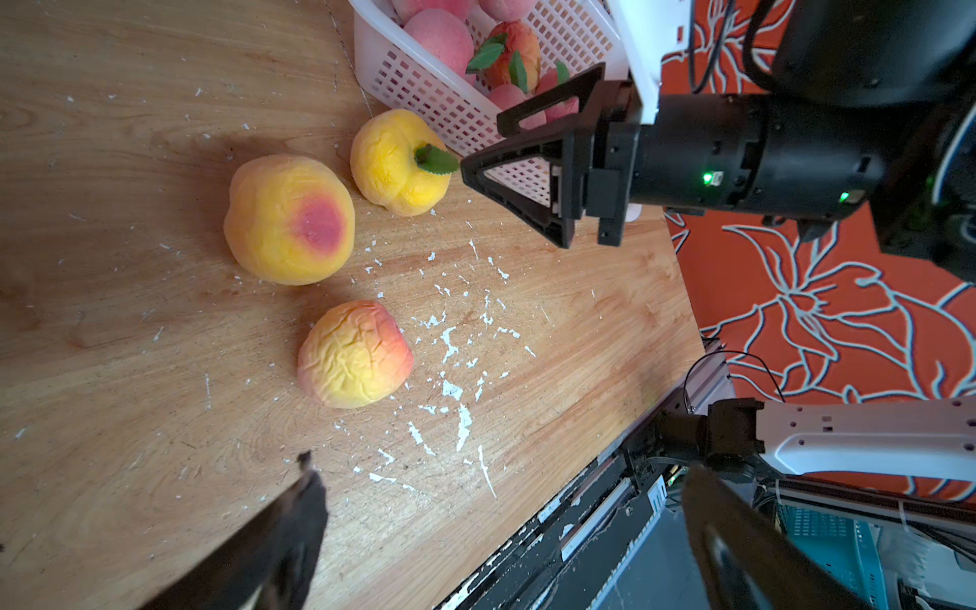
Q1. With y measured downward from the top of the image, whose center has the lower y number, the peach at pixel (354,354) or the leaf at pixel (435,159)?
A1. the leaf

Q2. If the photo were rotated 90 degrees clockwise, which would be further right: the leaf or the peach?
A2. the leaf

